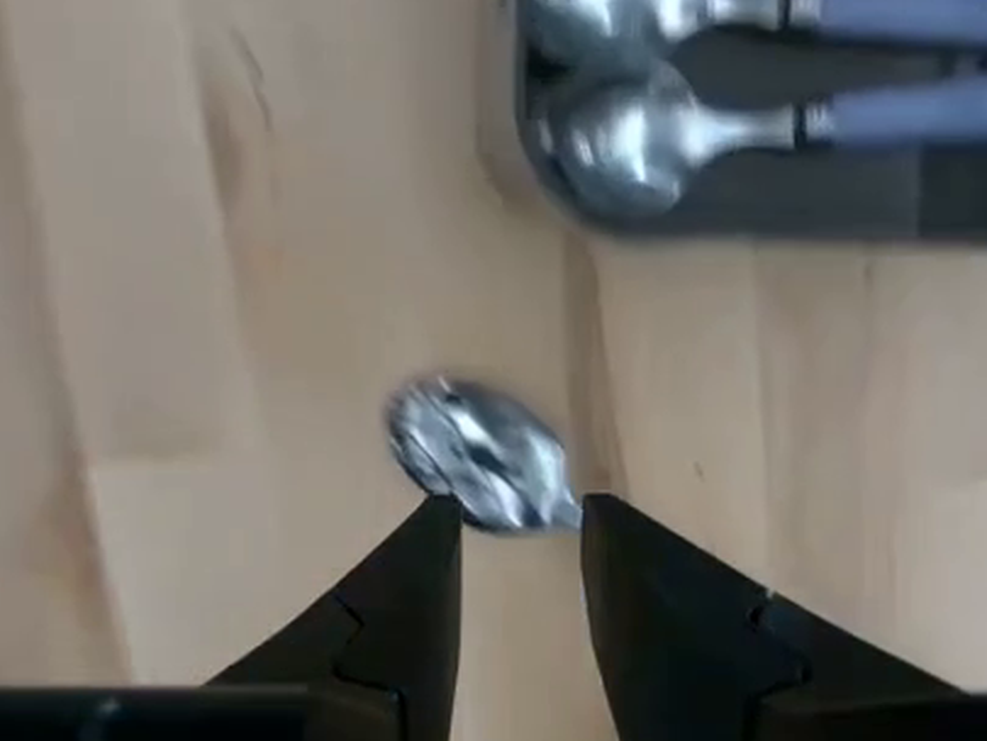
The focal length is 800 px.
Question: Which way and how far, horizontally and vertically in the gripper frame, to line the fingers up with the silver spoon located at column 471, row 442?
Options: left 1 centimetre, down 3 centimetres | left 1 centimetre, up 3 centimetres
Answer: left 1 centimetre, down 3 centimetres

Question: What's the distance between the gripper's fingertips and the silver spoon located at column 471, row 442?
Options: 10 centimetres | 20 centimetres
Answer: 10 centimetres

